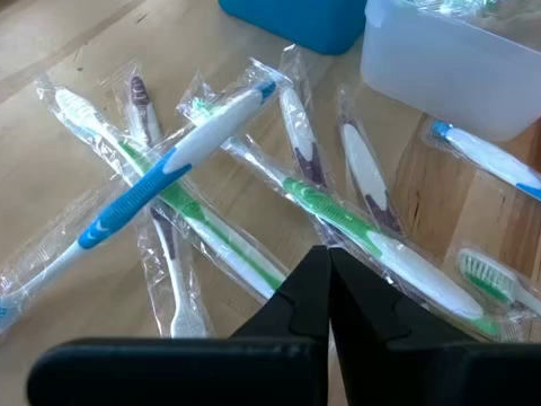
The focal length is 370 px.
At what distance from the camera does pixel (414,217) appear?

Approx. 19.4 cm

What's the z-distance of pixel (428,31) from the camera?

Approx. 18.7 cm

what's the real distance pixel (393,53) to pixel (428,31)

Approx. 2.6 cm

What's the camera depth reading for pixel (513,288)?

Approx. 16.5 cm

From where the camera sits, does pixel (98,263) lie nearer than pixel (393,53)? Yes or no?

Yes

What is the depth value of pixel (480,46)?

Approx. 17.9 cm

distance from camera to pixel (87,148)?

Approx. 20.9 cm

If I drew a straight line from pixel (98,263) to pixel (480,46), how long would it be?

Approx. 21.7 cm

